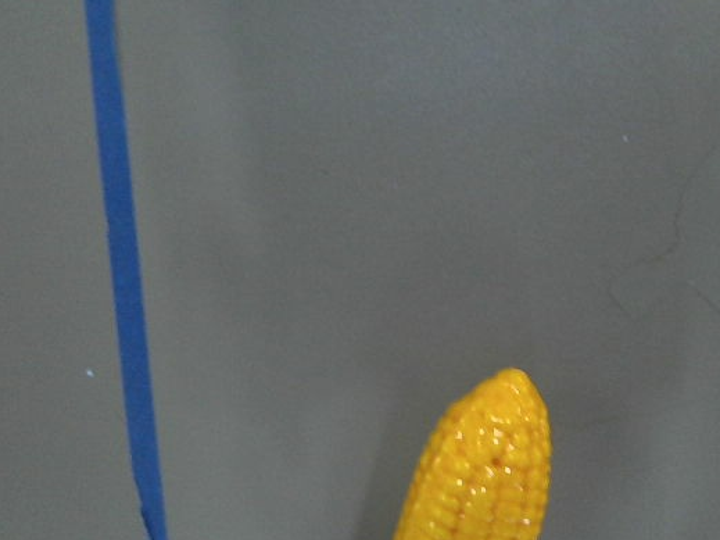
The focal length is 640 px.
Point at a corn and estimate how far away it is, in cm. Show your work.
Location: (468, 529)
Edges: (409, 491), (538, 531)
Apparent size = √((538 − 409)² + (531 − 491)²) = 135 px
Physical size ≈ 3.7 cm
Distance from the camera = focal length × physical size / apparent size = 640 × 3.7 / 135 = 17.5 cm
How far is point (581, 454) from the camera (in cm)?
20.8
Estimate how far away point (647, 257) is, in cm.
19.7
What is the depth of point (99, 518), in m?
0.226
